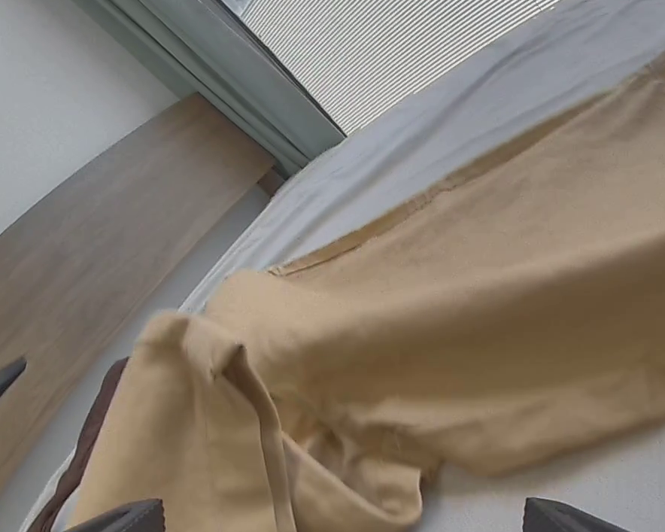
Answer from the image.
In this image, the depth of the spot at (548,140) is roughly 230 mm.
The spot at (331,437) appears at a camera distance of 162 mm.
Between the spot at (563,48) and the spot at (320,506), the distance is 530 mm.
